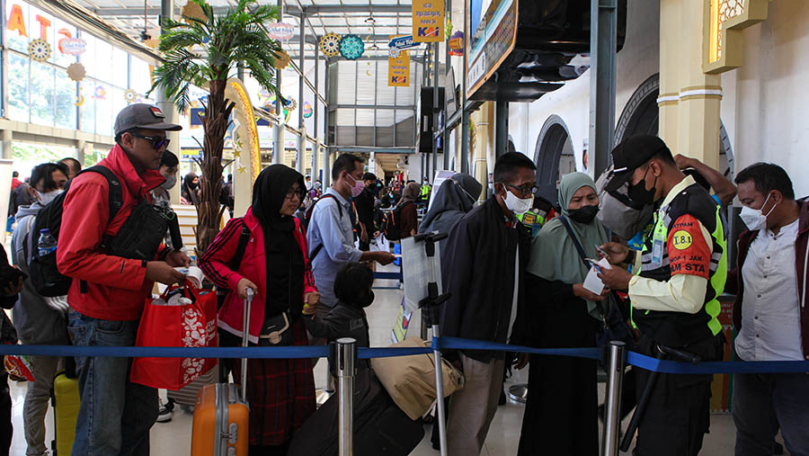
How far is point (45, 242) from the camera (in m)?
2.320
